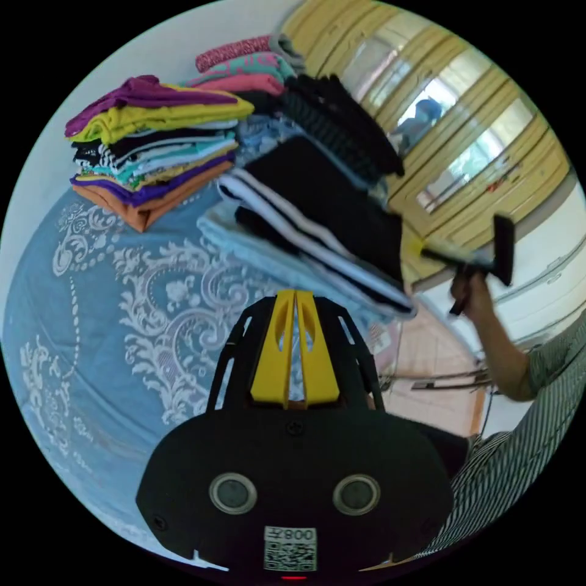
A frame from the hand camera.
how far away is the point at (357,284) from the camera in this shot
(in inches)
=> 15.1 inches
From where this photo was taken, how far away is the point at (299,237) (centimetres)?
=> 33.4 centimetres
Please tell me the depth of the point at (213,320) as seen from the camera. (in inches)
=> 14.1 inches
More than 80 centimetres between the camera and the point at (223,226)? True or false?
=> false
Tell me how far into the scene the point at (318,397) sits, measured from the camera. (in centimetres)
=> 6.3 centimetres
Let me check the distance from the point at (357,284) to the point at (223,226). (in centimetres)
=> 33.3 centimetres
